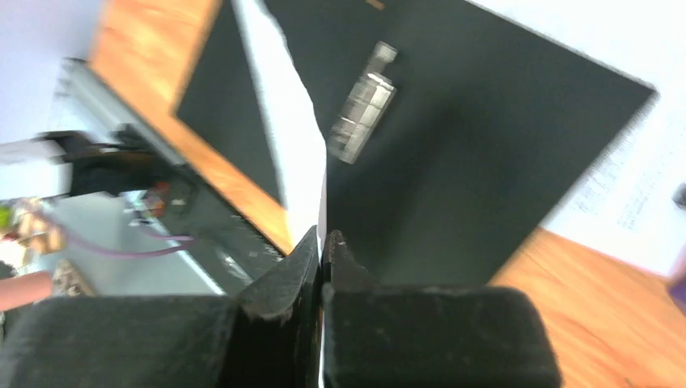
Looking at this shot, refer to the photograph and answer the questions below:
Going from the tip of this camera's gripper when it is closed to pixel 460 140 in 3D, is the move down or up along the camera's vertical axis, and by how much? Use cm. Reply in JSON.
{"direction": "up", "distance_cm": 7.0}

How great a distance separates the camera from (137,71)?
573 millimetres

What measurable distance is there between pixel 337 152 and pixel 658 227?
30.5cm

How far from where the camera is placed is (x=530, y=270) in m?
0.333

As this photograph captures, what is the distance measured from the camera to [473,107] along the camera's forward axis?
0.339 m

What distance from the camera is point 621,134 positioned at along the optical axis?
0.946 ft

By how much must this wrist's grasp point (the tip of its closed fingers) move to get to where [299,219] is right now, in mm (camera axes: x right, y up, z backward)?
(-46, -17, -302)

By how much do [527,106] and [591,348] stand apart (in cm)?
23.2

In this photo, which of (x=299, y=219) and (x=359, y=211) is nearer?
(x=359, y=211)

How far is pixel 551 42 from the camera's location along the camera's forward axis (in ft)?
0.996

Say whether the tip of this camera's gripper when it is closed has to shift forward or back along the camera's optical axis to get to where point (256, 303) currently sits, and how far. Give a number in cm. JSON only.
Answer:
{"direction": "back", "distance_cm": 7.8}

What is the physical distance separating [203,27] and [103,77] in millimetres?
263

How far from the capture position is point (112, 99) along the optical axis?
61.1cm

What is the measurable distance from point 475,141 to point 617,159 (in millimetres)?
116

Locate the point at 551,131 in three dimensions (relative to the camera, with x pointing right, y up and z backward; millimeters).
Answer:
(192, 55, -311)

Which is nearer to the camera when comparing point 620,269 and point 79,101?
point 620,269

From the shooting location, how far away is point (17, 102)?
2.094ft

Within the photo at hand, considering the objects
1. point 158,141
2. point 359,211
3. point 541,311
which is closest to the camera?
point 541,311

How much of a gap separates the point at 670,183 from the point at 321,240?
31.4cm

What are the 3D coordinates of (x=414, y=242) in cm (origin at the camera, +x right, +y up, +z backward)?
(8.3, -5.6, -38.3)

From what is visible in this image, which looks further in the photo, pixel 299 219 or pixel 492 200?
pixel 299 219

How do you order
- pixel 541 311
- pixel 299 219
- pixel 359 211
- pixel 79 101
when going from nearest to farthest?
pixel 541 311 → pixel 359 211 → pixel 299 219 → pixel 79 101

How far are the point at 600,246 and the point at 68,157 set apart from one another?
0.592 m

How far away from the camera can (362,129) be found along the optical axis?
395 millimetres

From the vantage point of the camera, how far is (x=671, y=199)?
0.911ft

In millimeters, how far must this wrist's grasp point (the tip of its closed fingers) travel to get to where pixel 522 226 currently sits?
257

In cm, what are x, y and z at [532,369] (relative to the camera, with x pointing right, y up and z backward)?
(1.6, -1.5, -2.9)
